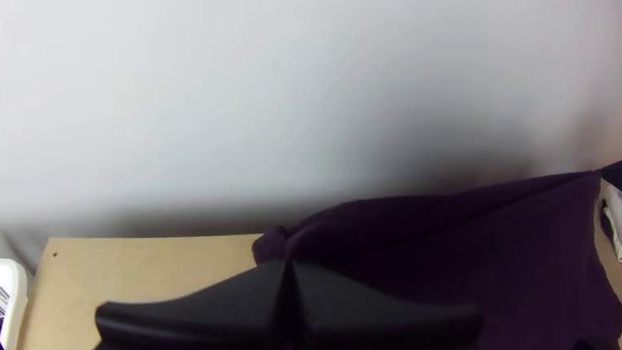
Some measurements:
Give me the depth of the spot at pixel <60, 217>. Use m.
~0.357 m.
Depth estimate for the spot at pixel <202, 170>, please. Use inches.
~14.2 in.
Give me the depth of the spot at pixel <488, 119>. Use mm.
~384 mm.
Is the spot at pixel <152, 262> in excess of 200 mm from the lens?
Yes.
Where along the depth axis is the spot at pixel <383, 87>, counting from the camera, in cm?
~32.9 cm.
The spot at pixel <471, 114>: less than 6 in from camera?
No.
